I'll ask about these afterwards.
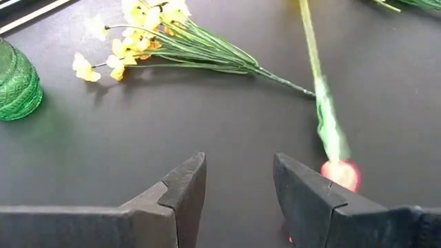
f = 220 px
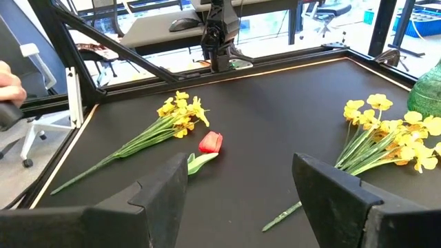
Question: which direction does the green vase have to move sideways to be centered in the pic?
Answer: Left

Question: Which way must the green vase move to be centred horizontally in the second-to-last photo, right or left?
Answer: Right

